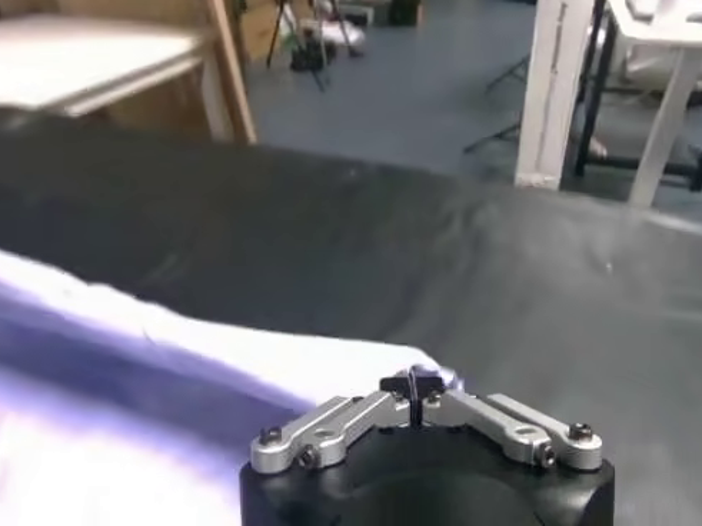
Q: Length of the straight line joining point (485,213) and the point at (99,372), in centimeters?
A: About 35.7 centimetres
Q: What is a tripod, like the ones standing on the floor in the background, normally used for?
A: Holding a camera or similar device steady
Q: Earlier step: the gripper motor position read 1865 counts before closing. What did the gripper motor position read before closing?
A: It read 1865 counts.
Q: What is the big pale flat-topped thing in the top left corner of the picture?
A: It is a white table.
Q: Guess how far the point at (99,372) is from the lens. I need it in centimeters.
A: About 33.0 centimetres
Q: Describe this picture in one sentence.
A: A robot gripper with silver fingers is pinching the edge of a white and purple-blue piece of fabric over a black surface, with a cluttered room behind.
Q: With point (153,139) as zero, what's the depth of point (552,122), in centimeters?
A: About 43.6 centimetres
